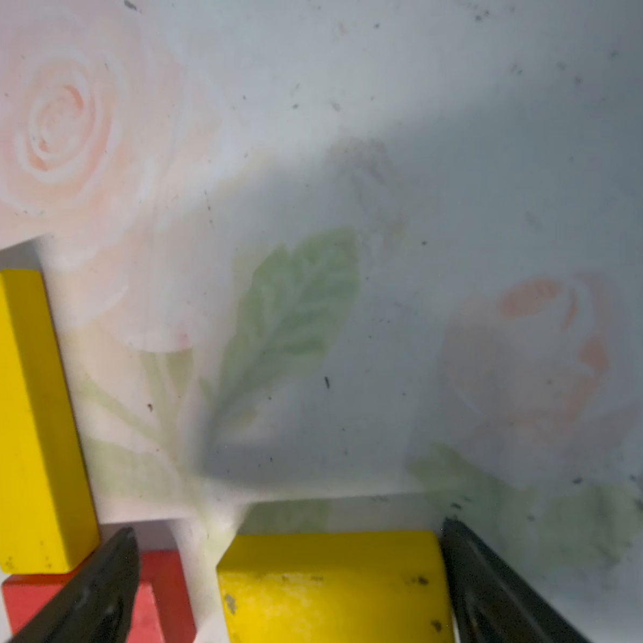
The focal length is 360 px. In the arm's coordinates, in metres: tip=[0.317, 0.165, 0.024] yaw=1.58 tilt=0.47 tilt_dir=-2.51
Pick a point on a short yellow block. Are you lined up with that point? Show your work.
Short yellow block: at (336, 585)
Spot straight below the gripper: (291, 510)
Offset right in the image ≈ 0.015 m
Offset up in the image ≈ -0.007 m
Image right, in the arm's axes = (cos(yaw), sin(yaw)) = (cos(1.58), sin(1.58)) = (-0.009, 1.000)
Image up, in the arm's axes = (-sin(yaw), cos(yaw)) = (-1.000, -0.009)
Move = offset right · image right + offset up · image up = 0.015 · (-0.009, 1.000) + (-0.007) · (-1.000, -0.009) = (0.007, 0.015) m
Goal = tip + move = (0.317, 0.165) + (0.007, 0.015) = (0.324, 0.180) m
Distance to move = √(0.007² + 0.015²) = 0.017 m
Lined up (within 0.02 m)? 0.017 < 0.02, so yes
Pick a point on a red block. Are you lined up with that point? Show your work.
Red block: at (161, 590)
Spot straight below the gripper: (291, 510)
Offset right in the image ≈ -0.037 m
Offset up in the image ≈ -0.023 m
Image right, in the arm's axes = (cos(yaw), sin(yaw)) = (cos(1.58), sin(1.58)) = (-0.009, 1.000)
Image up, in the arm's axes = (-sin(yaw), cos(yaw)) = (-1.000, -0.009)
Move = offset right · image right + offset up · image up = -0.037 · (-0.009, 1.000) + (-0.023) · (-1.000, -0.009) = (0.023, -0.037) m
Goal = tip + move = (0.317, 0.165) + (0.023, -0.037) = (0.340, 0.128) m
Distance to move = √(0.023² + (-0.037)²) = 0.044 m
Lined up (within 0.02 m)? 0.044 ≥ 0.02, so no
